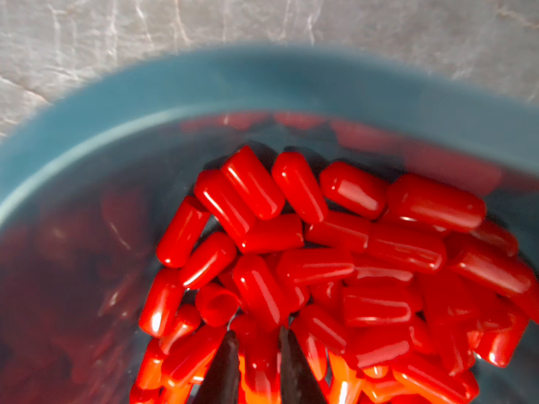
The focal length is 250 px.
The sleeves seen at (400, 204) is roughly 0.012 metres across.
